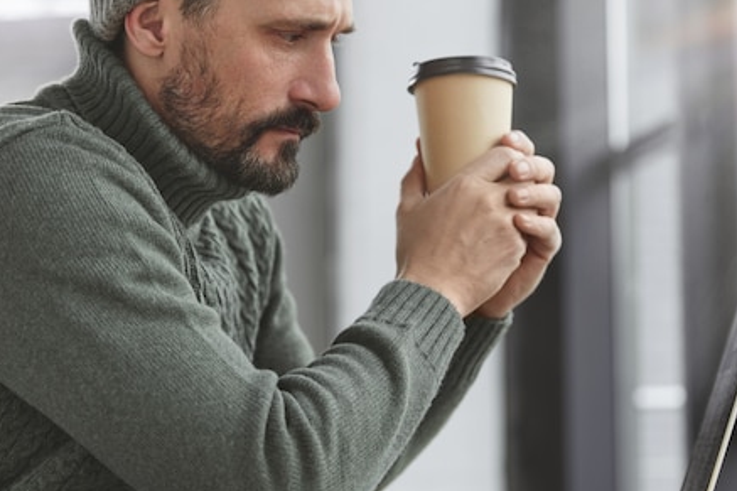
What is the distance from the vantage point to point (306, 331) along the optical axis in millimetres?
2484

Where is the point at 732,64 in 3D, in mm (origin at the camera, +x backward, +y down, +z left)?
(-2070, -279, -564)

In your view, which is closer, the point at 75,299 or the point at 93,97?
the point at 75,299

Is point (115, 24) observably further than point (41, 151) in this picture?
Yes

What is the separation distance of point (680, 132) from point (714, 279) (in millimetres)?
241

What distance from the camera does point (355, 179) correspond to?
2504mm

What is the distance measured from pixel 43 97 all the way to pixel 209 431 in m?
0.47

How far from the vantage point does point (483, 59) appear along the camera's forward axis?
3.77 feet

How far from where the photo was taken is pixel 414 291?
1.02 meters

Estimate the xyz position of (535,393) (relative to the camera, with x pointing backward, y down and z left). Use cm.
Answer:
(-242, 27, -30)

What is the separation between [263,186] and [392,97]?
4.70 feet

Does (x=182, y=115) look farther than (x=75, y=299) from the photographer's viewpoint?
Yes

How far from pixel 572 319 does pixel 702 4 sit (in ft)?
1.95

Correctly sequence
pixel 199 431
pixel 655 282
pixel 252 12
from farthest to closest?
pixel 655 282 > pixel 252 12 > pixel 199 431

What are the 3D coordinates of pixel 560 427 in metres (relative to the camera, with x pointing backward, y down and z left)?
(-2.38, 0.33, -0.34)

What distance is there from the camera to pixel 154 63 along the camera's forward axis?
1.21 meters

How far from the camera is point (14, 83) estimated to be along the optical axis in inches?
98.3

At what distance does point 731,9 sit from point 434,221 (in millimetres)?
1196

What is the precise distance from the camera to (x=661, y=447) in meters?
2.26

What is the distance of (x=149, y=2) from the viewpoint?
1.21 meters

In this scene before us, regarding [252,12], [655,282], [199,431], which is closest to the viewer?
[199,431]

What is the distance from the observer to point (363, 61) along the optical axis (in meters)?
2.60

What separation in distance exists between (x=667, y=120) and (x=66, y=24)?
113cm
